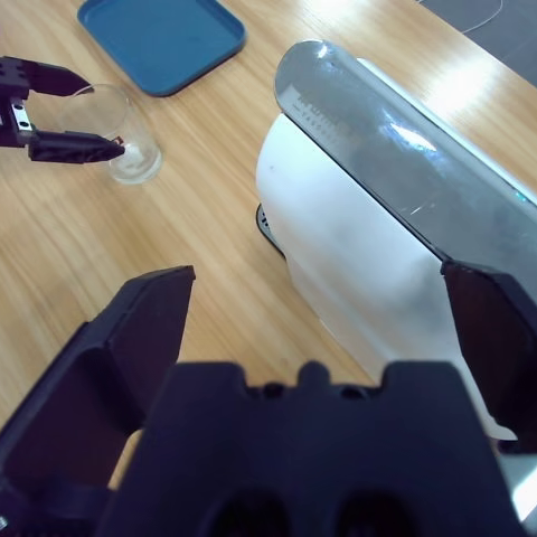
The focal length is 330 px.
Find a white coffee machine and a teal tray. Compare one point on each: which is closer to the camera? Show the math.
White coffee machine: at (393, 256), depth ≈ 15.1 cm
Teal tray: at (163, 39), depth ≈ 45.7 cm
Depths: 15.1 < 45.7
Answer: white coffee machine
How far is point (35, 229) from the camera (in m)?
0.385
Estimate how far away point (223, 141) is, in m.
0.415
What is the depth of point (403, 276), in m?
0.152
